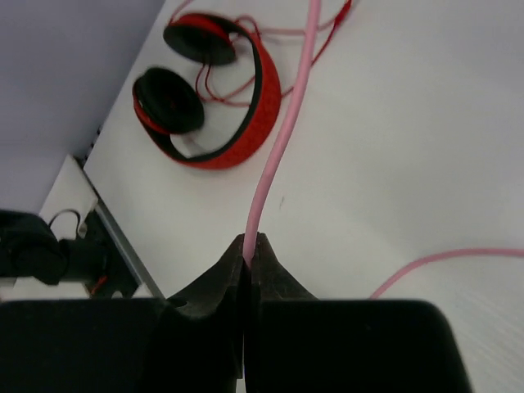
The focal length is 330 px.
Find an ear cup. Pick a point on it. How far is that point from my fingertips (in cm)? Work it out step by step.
Where the fingertips would meet: at (252, 240), depth ≈ 14.9 cm
Ear cup: at (193, 36), depth ≈ 36.3 cm
Ahead = object depth − fingertip depth = 36.3 − 14.9 = 21.4 cm
Right of the fingertips ≈ -7.4 cm
Down from the fingertips ≈ -20.3 cm
Distance = √(ahead² + right² + down²) = √(21.4² + (-7.4)² + (-20.3)²) = 30.4 cm
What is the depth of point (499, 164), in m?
0.218
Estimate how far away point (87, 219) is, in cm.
54.4
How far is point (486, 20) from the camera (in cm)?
24.2
